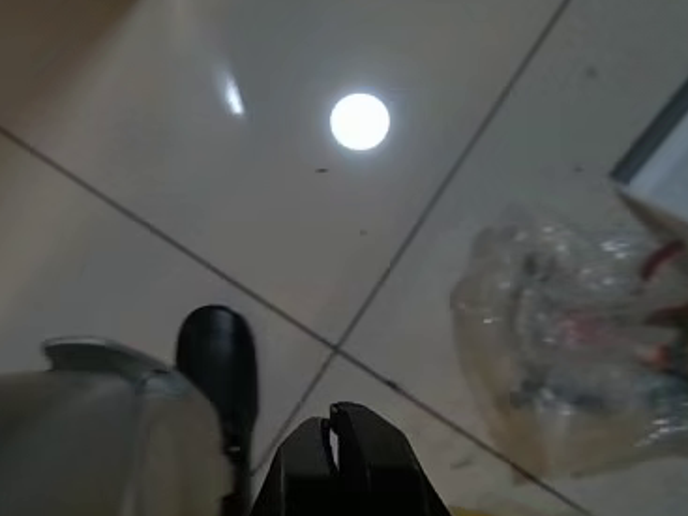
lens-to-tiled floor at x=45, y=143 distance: 62.8 centimetres
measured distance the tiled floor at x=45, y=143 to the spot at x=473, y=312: 38.7 centimetres
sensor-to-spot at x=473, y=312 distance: 63.2 centimetres
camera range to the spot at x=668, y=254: 61.8 centimetres
